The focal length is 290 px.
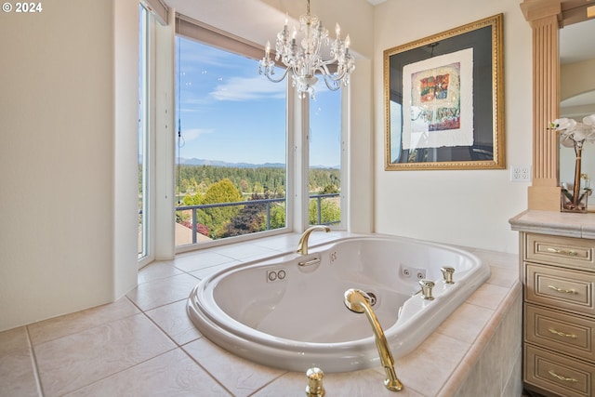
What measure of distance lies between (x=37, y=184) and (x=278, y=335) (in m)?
1.36

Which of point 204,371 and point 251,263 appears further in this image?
point 251,263

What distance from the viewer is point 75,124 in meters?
1.19

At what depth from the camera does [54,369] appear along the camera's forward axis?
0.84m

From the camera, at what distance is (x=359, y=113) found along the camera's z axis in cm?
280

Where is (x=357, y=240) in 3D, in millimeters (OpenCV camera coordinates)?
(489, 341, 2404)

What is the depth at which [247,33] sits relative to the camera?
235 centimetres

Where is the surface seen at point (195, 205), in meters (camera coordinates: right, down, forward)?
(-0.83, 0.05, 2.40)

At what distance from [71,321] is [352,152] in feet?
7.80

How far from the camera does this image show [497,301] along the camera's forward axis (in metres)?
1.29

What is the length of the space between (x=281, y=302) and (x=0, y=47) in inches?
65.7

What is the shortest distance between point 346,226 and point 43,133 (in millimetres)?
2464

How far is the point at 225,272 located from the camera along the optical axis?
61.8 inches

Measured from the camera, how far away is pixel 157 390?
0.76 meters

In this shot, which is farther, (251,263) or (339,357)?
(251,263)

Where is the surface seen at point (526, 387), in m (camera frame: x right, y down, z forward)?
(1.19, 0.98, 1.53)

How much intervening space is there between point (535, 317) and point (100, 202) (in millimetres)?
2150

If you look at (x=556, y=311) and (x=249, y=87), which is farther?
(x=249, y=87)

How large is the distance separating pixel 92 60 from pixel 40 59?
177 mm

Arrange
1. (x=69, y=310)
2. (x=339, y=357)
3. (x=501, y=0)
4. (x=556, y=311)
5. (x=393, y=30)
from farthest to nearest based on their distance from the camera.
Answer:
1. (x=393, y=30)
2. (x=501, y=0)
3. (x=556, y=311)
4. (x=69, y=310)
5. (x=339, y=357)

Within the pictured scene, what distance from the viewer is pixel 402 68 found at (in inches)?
101

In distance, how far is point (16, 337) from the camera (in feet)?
3.34

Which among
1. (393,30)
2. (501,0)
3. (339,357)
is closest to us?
(339,357)
